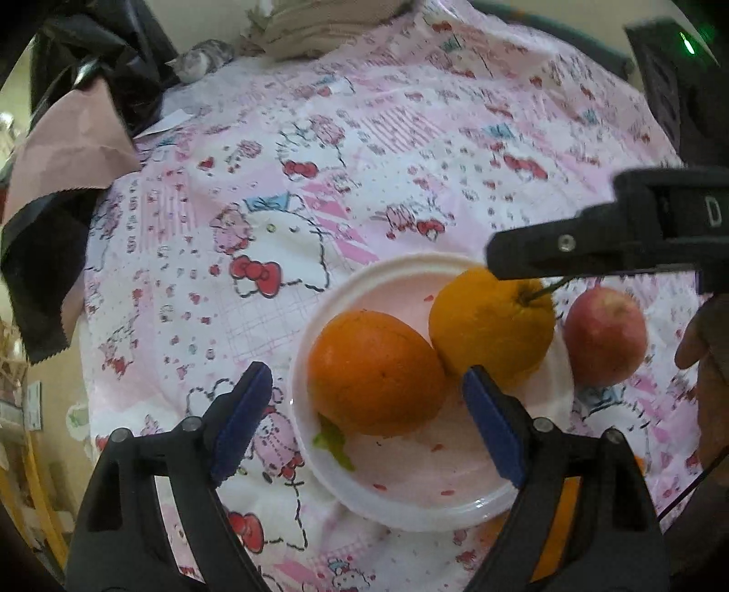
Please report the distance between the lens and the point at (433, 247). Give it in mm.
Estimated at 240mm.
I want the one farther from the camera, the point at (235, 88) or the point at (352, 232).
The farther one is the point at (235, 88).
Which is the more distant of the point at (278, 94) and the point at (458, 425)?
It would be the point at (278, 94).
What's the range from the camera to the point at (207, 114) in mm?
Maybe 431mm.
